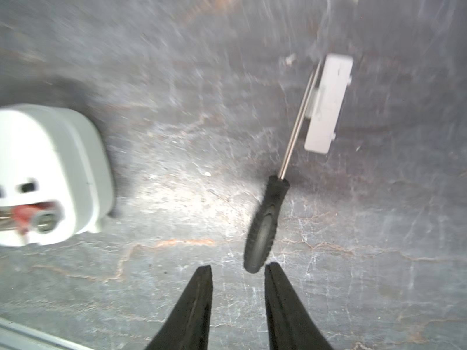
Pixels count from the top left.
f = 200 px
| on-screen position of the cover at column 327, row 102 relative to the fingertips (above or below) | above |
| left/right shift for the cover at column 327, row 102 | right: 59 mm |
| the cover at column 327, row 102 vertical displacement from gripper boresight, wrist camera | up: 66 mm |
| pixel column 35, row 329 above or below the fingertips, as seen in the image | below |
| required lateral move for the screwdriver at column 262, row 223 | right |
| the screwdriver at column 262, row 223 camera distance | 150 mm |
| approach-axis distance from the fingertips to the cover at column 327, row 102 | 75 mm |
